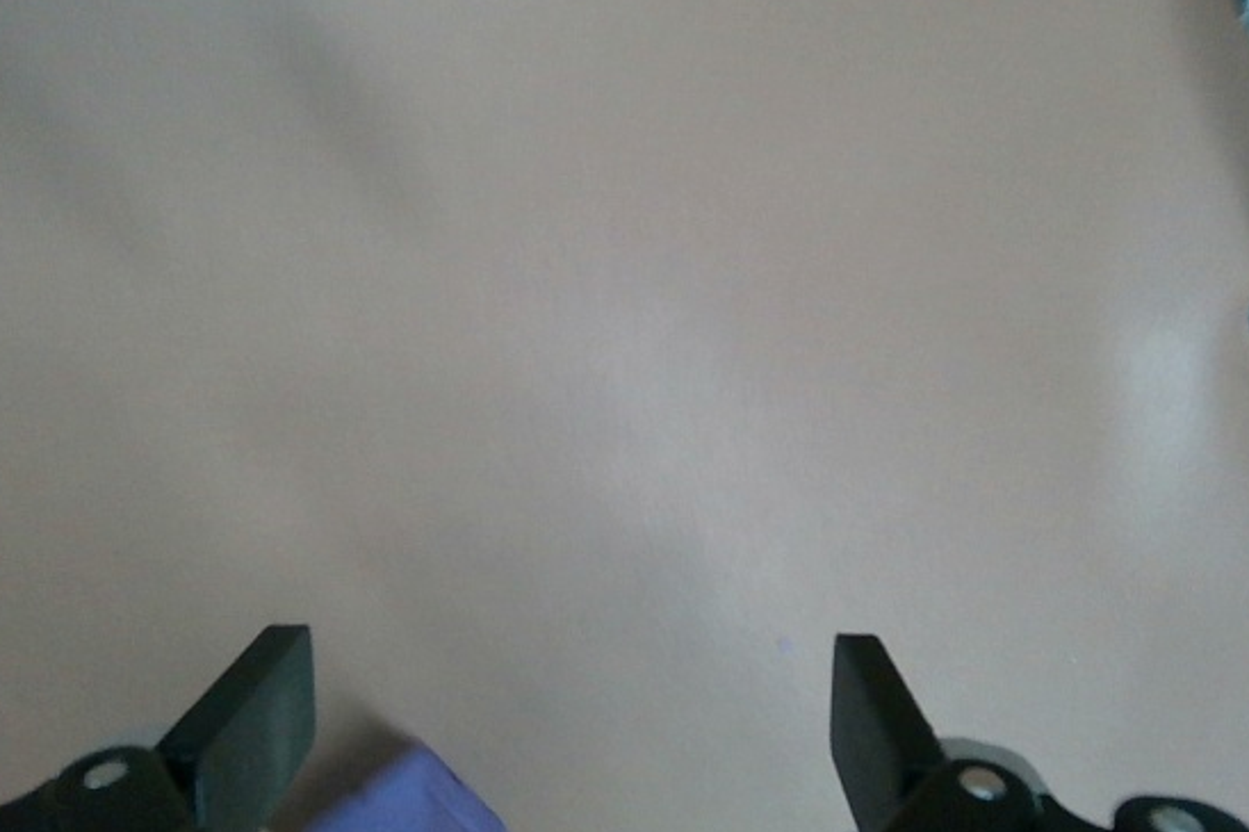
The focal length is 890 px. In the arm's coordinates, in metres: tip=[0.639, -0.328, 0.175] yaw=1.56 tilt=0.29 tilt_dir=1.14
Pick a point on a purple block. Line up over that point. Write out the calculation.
Purple block: pixel (418, 826)
Going straight down, the gripper lands at: (474, 417)
Offset right in the image ≈ -0.032 m
Offset up in the image ≈ -0.142 m
Image right, in the arm's axes = (cos(yaw), sin(yaw)) = (cos(1.56), sin(1.56)) = (0.011, 1.000)
Image up, in the arm's axes = (-sin(yaw), cos(yaw)) = (-1.000, 0.011)
Move = offset right · image right + offset up · image up = -0.032 · (0.011, 1.000) + (-0.142) · (-1.000, 0.011) = (0.142, -0.034) m
New position = tip + move = (0.639, -0.328) + (0.142, -0.034) = (0.781, -0.362) m
Length of the move = √(0.142² + (-0.034)²) = 0.146 m
Lined up already (within 0.02 m)? 0.146 ≥ 0.02, so no
